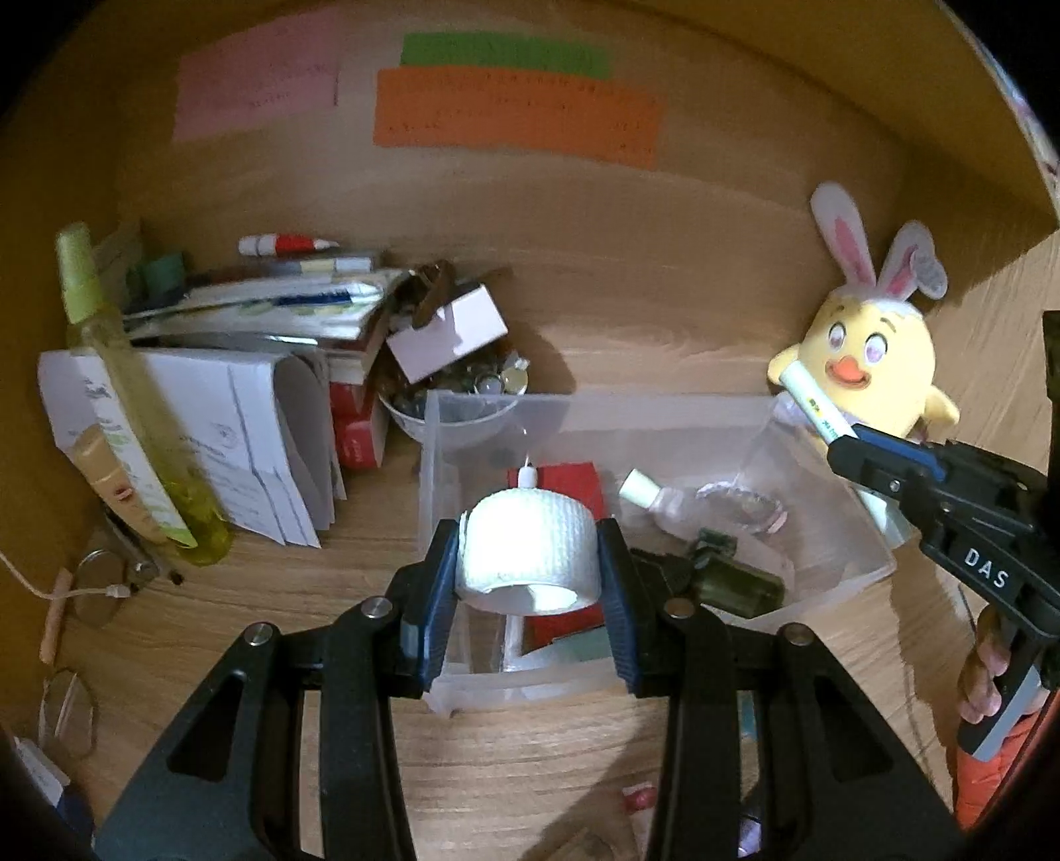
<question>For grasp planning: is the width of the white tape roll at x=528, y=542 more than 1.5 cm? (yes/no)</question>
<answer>Yes</answer>
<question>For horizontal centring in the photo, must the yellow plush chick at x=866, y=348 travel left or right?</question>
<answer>Left</answer>
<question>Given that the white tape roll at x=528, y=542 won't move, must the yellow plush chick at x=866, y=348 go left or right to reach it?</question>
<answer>Left</answer>
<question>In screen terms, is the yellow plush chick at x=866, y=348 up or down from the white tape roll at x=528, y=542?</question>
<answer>Up</answer>
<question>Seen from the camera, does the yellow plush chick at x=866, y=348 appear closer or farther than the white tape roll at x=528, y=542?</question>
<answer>Farther</answer>
